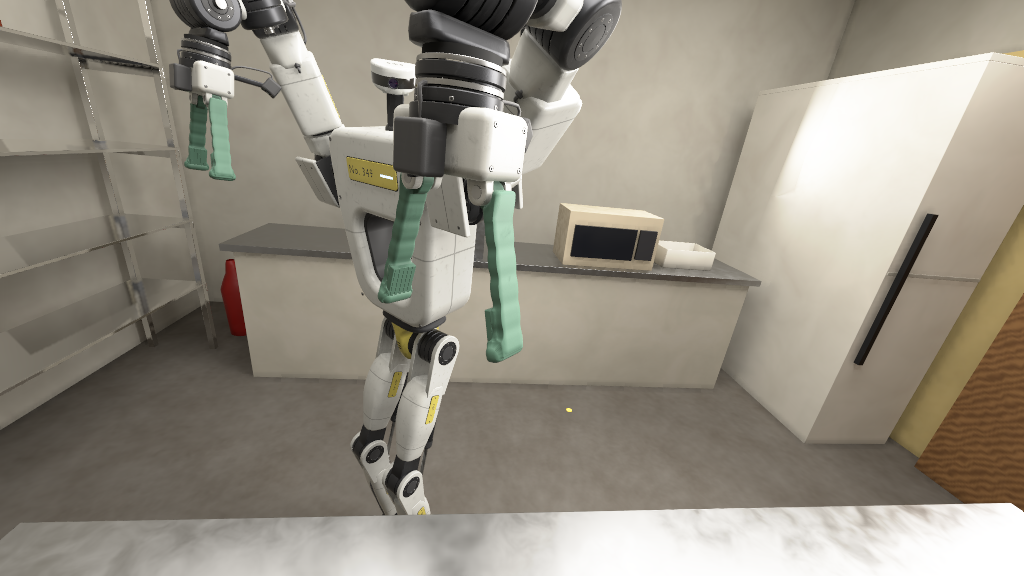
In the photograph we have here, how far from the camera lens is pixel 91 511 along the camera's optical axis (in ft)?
4.99

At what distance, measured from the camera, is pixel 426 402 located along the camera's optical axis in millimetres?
1123

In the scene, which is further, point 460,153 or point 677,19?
point 677,19

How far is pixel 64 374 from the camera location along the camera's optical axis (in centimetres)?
212.1

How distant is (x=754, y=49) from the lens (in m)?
3.01

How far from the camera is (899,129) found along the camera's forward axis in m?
1.94

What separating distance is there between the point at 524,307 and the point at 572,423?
2.531ft

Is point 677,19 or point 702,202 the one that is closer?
point 677,19

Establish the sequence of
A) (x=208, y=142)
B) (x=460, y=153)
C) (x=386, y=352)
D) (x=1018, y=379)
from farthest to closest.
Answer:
1. (x=208, y=142)
2. (x=1018, y=379)
3. (x=386, y=352)
4. (x=460, y=153)

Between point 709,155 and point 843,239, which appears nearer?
point 843,239

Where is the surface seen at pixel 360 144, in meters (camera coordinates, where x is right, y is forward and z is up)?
(-0.364, 0.907, 0.345)

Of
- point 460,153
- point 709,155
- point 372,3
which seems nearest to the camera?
point 460,153

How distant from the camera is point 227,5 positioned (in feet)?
1.92

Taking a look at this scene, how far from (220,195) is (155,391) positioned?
1580mm

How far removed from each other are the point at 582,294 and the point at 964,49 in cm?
272.3

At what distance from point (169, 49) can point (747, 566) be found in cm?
405.7

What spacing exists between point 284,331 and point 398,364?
149.3 centimetres

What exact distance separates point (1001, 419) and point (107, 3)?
5442mm

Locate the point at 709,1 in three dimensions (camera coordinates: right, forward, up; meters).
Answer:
(1.496, 2.857, 2.171)

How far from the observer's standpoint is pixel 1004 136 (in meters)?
1.75

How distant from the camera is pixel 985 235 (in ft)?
6.36

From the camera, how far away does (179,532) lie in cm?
66.1

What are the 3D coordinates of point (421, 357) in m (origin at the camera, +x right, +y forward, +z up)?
(-0.275, 1.145, -0.211)
